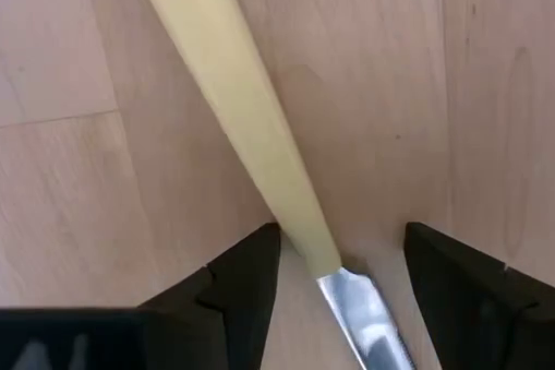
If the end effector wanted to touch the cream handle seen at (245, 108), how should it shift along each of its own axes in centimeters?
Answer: 2.6 centimetres left; 4.0 centimetres up; 0.6 centimetres back
